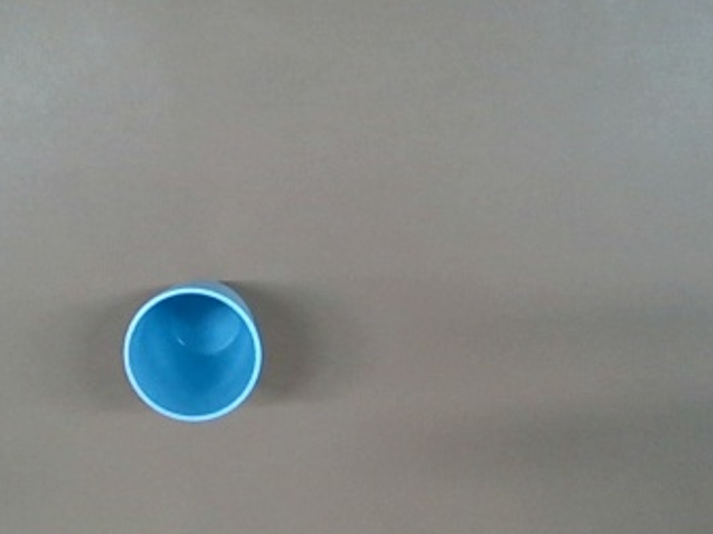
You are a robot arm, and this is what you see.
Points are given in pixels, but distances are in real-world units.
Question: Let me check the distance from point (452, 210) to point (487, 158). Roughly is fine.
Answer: They're about 4 cm apart.

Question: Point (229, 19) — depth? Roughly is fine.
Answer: Its depth is about 53 cm.

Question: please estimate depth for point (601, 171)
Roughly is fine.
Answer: That's 56 cm.

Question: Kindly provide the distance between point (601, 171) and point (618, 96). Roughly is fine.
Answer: About 5 cm.

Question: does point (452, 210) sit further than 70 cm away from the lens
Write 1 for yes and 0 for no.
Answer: 0

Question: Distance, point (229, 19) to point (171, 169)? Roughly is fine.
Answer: About 10 cm apart.

